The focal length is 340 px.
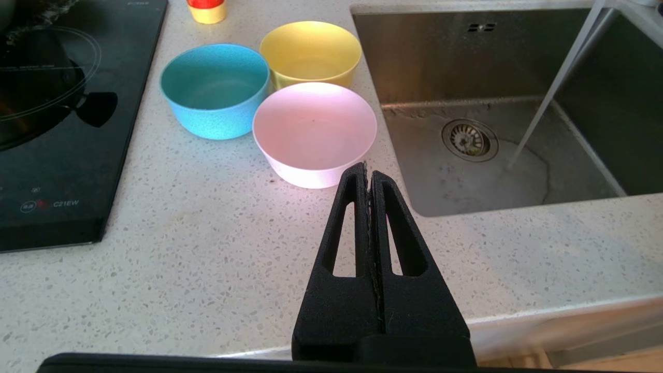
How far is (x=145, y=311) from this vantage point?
0.887 feet

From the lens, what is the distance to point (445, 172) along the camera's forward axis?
26.04 inches

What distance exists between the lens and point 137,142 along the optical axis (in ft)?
1.219

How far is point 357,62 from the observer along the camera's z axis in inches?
15.31

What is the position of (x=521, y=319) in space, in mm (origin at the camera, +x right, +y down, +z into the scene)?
(166, 113, 283)

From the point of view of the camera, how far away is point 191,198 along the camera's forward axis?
33.4 cm

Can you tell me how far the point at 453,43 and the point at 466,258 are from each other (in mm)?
498

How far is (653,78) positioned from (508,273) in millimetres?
543

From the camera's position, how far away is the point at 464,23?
617 mm

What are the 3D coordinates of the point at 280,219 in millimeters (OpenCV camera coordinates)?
(-46, 30, 322)

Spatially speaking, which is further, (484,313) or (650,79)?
(650,79)

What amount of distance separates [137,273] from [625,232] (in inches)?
18.29

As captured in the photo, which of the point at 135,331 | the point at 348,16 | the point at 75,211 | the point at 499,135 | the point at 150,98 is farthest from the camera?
the point at 499,135

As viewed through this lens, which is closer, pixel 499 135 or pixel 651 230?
pixel 651 230

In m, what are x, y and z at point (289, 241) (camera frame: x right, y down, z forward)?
(-0.036, 0.049, 0.310)

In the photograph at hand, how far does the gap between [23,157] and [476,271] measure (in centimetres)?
46.7

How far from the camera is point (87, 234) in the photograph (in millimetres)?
304

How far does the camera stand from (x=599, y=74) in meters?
0.662

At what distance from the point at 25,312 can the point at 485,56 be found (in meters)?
0.792

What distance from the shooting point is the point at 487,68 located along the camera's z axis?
70.5 centimetres

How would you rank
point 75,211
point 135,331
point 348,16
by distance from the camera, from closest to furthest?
1. point 135,331
2. point 75,211
3. point 348,16

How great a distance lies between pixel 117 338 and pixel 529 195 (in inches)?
26.47
